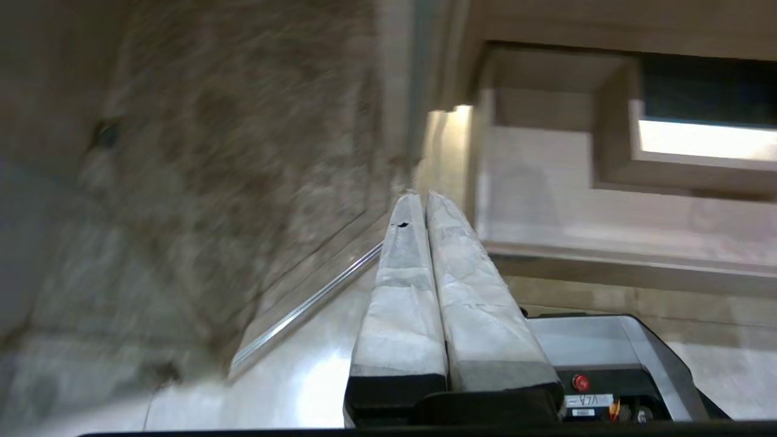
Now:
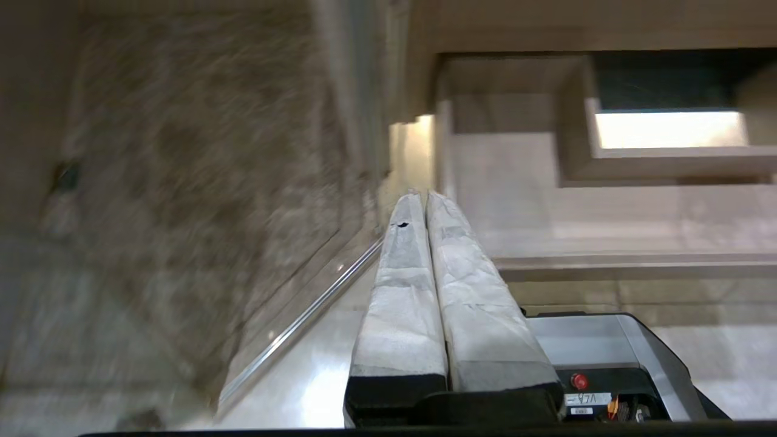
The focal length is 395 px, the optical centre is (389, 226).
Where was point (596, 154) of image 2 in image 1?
[636, 156]
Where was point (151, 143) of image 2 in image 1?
[189, 110]
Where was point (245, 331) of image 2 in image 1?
[263, 301]
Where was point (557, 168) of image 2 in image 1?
[592, 168]
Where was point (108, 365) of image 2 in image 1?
[129, 319]
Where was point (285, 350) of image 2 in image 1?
[300, 323]
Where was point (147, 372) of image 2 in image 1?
[165, 330]
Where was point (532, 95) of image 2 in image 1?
[573, 94]
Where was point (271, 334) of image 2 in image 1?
[287, 305]
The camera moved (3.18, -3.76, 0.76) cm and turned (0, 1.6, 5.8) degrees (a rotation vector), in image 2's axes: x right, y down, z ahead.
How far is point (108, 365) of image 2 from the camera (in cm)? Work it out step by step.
Match in image 1: (129, 319)
Lens distortion: small
Without the rotation = (129, 319) rotated by (0, -1.6, -5.8) degrees = (124, 348)
Shift in y = 348 - 365 = -17 px
Pixels from centre = 348 - 226 = 122 px
Depth = (focal length * move down - pixels from centre * move ahead) / shift = (395 * (-3.76) - 122 * 0.76) / (-17) = (-1485.2 - 92.72) / (-17) = -1577.92 / (-17) = 92.8 cm
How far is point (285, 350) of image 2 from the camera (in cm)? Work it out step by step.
Match in image 1: (300, 323)
Lens distortion: small
Without the rotation = (300, 323) rotated by (0, -1.6, -5.8) degrees = (299, 333)
Shift in y = 333 - 350 = -17 px
Pixels from centre = 333 - 226 = 107 px
Depth = (focal length * move down - pixels from centre * move ahead) / shift = (395 * (-3.76) - 107 * 0.76) / (-17) = (-1485.2 - 81.32) / (-17) = -1566.52 / (-17) = 92.1 cm
